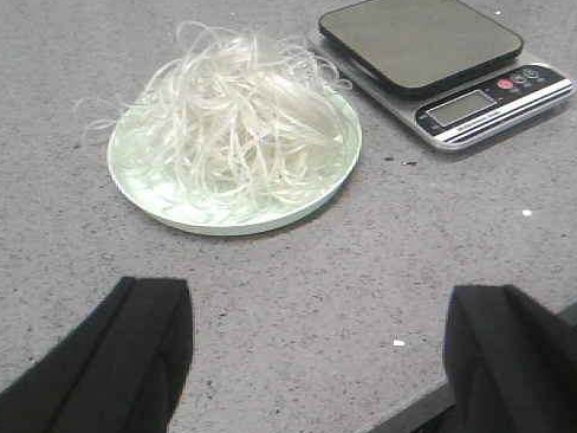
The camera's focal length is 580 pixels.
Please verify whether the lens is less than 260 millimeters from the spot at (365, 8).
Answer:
no
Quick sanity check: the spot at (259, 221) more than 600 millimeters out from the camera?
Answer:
no
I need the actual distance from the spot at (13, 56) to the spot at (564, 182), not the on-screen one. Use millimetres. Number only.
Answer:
498
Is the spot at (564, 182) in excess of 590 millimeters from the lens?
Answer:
no
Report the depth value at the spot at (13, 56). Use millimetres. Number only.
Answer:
560
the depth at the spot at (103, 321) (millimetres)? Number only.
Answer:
98
